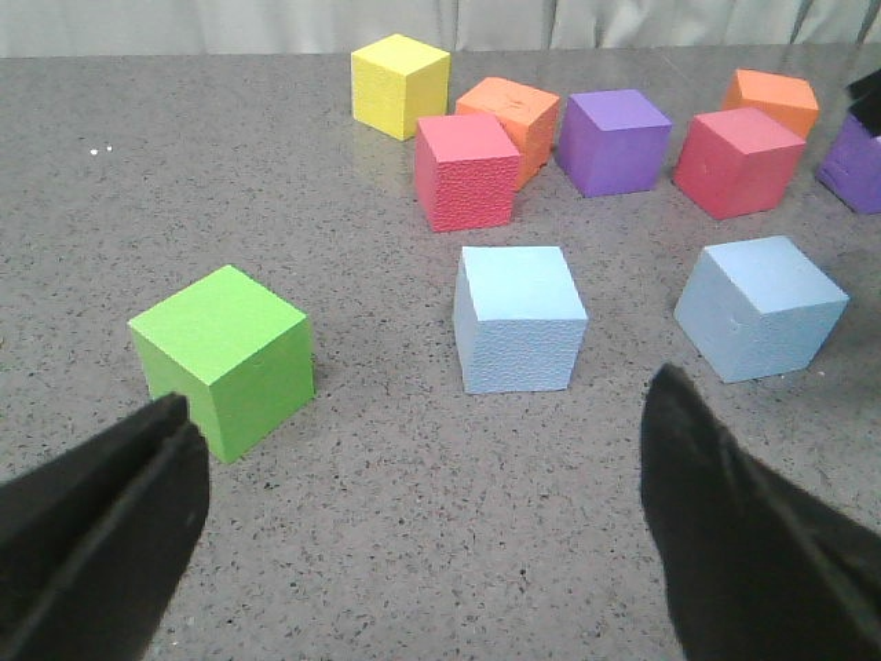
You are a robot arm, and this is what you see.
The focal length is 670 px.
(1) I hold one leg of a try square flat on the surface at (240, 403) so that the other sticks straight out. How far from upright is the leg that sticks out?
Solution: Approx. 89 degrees.
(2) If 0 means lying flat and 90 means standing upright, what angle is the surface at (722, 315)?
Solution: Approx. 90 degrees.
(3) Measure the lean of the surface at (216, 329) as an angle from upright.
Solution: Approx. 90 degrees.
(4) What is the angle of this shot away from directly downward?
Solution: Approx. 45 degrees.
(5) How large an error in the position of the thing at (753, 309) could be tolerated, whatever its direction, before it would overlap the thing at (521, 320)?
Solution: Approx. 8.5 centimetres.
